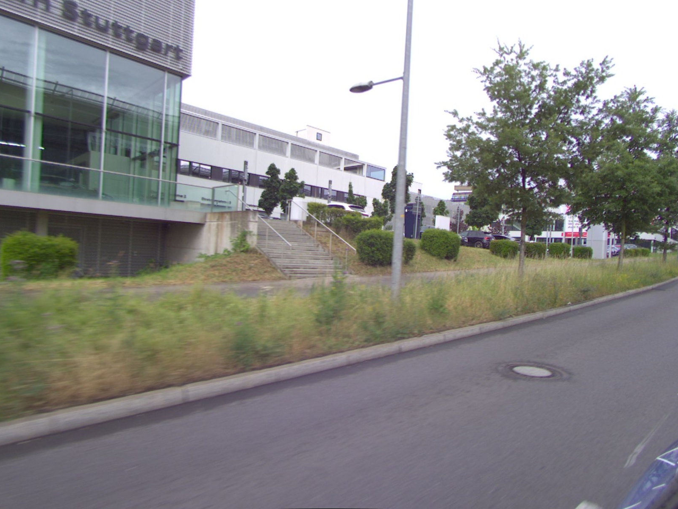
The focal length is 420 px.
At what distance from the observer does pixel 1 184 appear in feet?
40.4

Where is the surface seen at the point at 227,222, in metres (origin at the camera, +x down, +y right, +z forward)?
(-1.14, -4.18, 15.66)

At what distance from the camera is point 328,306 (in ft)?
20.4

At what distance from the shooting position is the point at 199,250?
1722cm

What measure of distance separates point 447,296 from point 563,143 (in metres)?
6.41

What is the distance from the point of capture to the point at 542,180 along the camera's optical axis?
40.3 feet

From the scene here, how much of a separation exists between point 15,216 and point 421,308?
52.1ft

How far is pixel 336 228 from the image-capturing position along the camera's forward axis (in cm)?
1858

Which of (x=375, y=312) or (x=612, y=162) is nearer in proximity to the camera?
(x=375, y=312)

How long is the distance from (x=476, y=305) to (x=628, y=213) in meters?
17.5

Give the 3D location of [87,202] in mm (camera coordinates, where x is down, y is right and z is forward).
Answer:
(-1678, -8419, 13924)

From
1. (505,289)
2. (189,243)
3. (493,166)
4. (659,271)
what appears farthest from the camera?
(659,271)

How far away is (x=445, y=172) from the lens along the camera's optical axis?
14.2 m

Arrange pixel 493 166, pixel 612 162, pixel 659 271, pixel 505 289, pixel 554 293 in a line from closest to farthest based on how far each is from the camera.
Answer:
pixel 505 289 → pixel 554 293 → pixel 493 166 → pixel 612 162 → pixel 659 271

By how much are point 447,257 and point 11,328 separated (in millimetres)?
20305

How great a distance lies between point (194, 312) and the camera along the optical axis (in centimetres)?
648

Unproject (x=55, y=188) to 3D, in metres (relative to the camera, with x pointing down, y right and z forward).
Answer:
(-2.02, -9.10, 13.33)

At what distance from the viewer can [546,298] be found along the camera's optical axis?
35.3ft

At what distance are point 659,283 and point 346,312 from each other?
18423 mm

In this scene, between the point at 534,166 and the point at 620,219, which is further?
the point at 620,219

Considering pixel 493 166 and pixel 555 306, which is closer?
pixel 555 306

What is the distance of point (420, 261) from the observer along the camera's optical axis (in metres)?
19.9

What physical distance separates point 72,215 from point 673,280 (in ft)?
94.0
